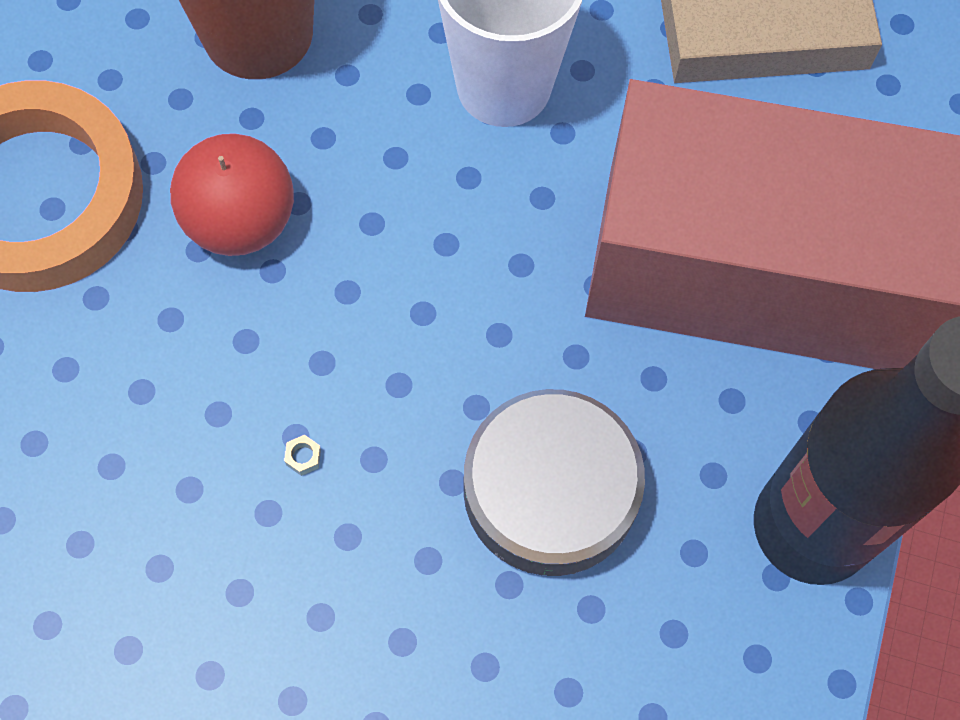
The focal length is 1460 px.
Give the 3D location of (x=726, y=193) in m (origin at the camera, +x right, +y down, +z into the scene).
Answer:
(0.113, -0.076, 0.667)

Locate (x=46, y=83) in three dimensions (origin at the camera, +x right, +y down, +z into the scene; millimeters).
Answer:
(-226, -144, 759)

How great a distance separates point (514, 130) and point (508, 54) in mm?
87

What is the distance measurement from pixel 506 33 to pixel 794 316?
22.6 centimetres

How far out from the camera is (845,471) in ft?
1.860

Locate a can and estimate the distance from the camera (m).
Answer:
(553,482), 0.677 m

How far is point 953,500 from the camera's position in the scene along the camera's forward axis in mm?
1550

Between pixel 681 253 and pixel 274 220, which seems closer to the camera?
pixel 681 253

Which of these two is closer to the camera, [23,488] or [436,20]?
[23,488]

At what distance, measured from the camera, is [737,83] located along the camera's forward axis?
31.24 inches

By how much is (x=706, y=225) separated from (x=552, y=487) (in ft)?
0.458

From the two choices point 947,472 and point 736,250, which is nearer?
point 947,472

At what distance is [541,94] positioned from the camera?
0.757 m

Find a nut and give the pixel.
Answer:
(296, 446)

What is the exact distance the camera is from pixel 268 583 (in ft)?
2.275

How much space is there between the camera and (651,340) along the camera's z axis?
74.0 cm

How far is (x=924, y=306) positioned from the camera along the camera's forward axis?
2.160 feet

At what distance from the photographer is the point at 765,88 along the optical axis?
793mm

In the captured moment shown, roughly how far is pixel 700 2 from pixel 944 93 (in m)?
0.143
